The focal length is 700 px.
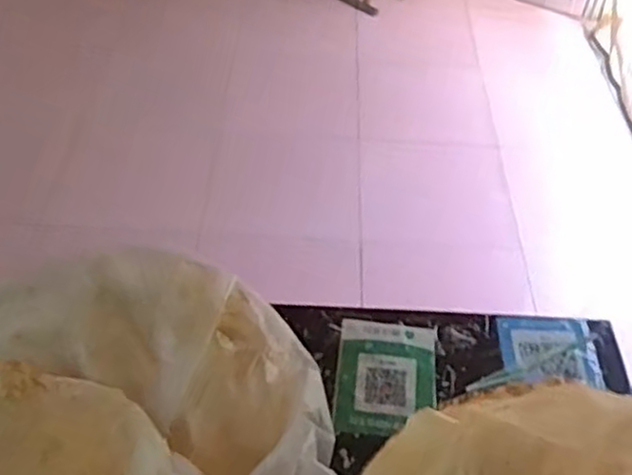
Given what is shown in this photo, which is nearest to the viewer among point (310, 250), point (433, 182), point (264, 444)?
point (264, 444)

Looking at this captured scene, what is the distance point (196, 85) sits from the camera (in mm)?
2566

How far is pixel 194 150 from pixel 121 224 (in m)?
0.360

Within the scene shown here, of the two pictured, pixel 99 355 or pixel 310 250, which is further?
pixel 310 250

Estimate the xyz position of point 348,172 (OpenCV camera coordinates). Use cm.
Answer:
(10.6, -20.9, 225.8)

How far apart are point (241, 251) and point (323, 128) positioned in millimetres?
548

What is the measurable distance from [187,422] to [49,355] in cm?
19.3

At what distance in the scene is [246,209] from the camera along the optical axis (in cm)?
221.8

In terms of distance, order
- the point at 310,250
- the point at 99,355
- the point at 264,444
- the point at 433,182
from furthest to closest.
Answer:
1. the point at 433,182
2. the point at 310,250
3. the point at 99,355
4. the point at 264,444

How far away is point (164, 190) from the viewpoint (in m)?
2.424

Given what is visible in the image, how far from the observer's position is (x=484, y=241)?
2273 mm

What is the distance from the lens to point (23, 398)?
0.811m

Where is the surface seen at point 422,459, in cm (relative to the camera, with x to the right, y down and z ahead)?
(9.8, 20.4, 64.0)

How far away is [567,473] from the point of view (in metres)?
0.599

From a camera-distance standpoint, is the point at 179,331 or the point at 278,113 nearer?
the point at 179,331

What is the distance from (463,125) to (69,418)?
2.099m

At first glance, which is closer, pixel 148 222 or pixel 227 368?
pixel 227 368

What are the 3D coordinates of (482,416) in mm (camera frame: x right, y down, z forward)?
(158, 170, 663)

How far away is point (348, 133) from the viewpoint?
7.992 feet

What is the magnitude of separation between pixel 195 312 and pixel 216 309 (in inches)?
1.18

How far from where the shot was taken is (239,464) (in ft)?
2.542

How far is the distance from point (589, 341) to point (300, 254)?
1192mm

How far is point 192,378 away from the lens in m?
0.862
